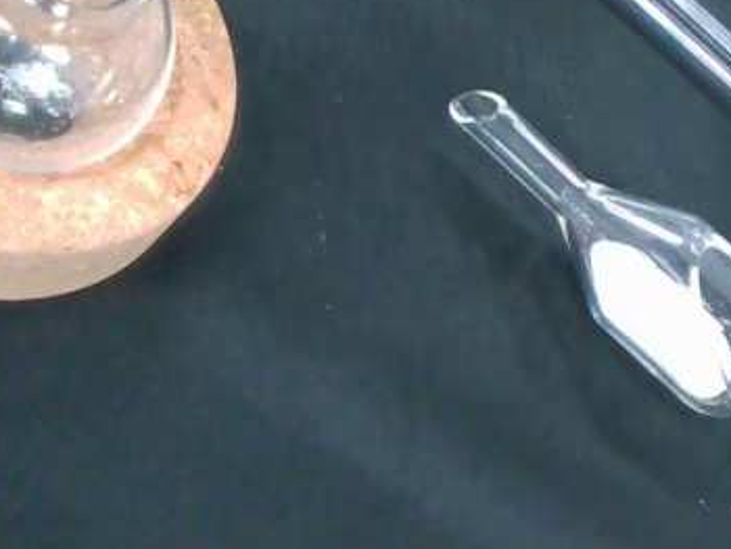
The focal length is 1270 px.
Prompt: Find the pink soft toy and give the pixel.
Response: can't see any pink soft toy

